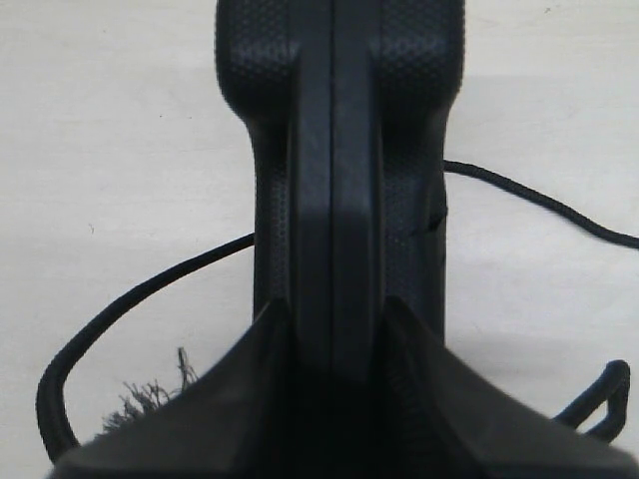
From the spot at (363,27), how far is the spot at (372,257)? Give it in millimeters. About 51 millimetres, straight-line.
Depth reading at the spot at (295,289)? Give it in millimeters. Around 104 millimetres.
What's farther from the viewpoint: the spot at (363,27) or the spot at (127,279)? The more distant is the spot at (127,279).
